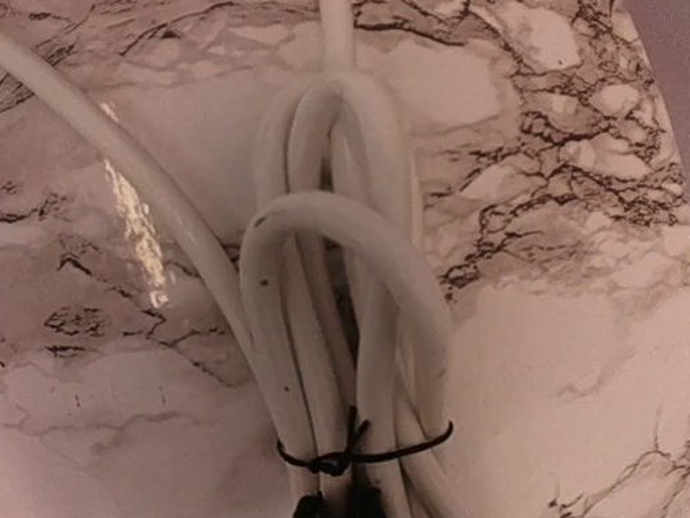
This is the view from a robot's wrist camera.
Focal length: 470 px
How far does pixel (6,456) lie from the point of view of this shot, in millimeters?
Around 87 millimeters
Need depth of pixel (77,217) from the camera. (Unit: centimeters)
Around 9 centimeters
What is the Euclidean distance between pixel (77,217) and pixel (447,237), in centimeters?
Around 9 centimeters
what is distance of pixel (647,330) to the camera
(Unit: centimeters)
Around 14 centimeters
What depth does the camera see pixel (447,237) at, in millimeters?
Around 115 millimeters
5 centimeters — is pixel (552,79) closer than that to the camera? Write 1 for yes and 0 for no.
0
